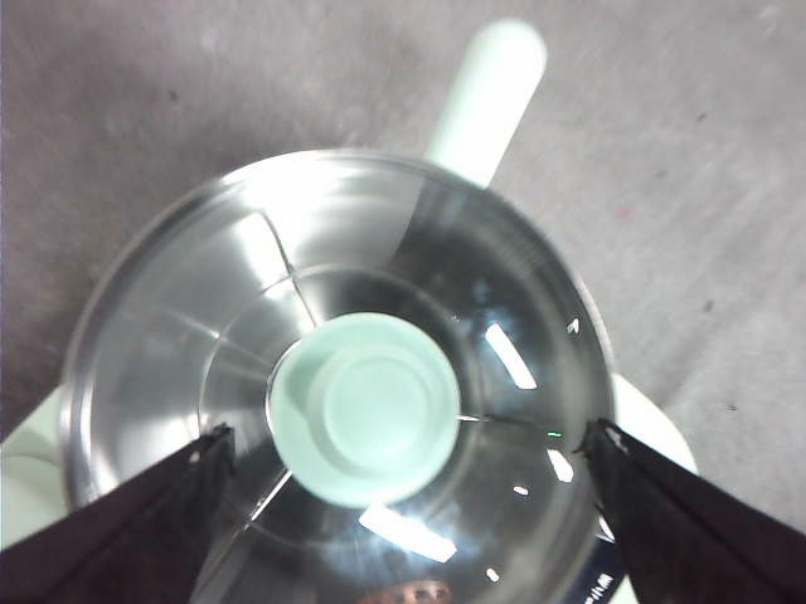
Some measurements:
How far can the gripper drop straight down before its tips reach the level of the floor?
I'd estimate 189mm.
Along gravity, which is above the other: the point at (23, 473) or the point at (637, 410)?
It's the point at (23, 473).
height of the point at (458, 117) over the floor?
It's 116mm up.
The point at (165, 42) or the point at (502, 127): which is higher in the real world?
The point at (502, 127) is higher.
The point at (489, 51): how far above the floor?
Its height is 119mm.
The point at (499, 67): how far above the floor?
It's 120mm up.
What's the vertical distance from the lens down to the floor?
The camera is at 314mm.
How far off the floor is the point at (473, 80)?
Its height is 118mm.
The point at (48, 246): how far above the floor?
It's 0mm up.
